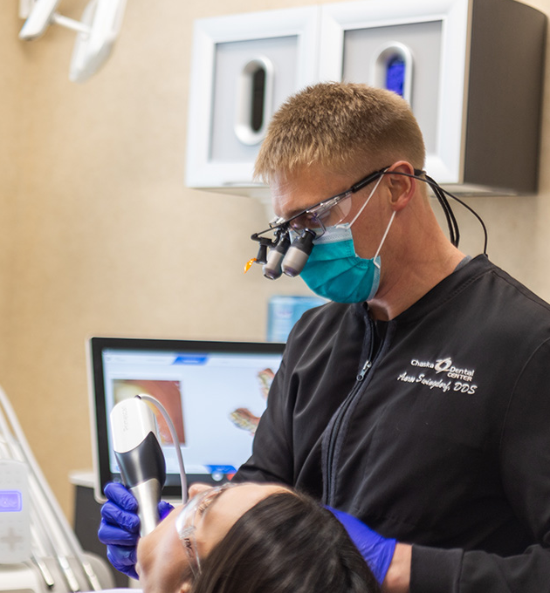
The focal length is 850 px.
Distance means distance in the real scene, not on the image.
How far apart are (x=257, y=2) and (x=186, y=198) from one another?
2.14ft

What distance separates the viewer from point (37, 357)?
119 inches

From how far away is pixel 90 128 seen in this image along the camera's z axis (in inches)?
115

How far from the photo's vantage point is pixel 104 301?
2887 mm

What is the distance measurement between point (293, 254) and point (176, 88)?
5.45 feet

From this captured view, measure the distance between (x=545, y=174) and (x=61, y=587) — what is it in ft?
4.89

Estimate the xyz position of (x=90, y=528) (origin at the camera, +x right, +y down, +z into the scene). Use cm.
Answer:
(-53, 66, 240)

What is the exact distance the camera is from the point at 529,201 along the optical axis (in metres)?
2.17

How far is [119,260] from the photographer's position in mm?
2863

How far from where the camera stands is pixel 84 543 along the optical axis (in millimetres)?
2401

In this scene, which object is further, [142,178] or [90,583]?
[142,178]

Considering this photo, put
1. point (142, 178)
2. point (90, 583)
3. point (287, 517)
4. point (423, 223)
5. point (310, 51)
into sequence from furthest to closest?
point (142, 178)
point (310, 51)
point (90, 583)
point (423, 223)
point (287, 517)

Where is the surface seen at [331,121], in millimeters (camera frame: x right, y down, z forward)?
(86, -268, 1300)

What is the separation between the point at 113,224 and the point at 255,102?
0.82 metres

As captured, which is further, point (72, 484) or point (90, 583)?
point (72, 484)

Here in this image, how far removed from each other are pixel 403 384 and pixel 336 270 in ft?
0.66

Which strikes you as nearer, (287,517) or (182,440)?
(287,517)

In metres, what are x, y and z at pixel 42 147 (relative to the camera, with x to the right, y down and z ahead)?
(-0.83, -0.53, 3.02)

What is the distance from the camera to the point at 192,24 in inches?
109

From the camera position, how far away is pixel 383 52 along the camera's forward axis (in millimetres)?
2062

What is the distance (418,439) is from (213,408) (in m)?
0.92

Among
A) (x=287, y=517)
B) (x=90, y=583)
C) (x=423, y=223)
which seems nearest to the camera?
(x=287, y=517)

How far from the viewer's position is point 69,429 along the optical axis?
9.61 ft
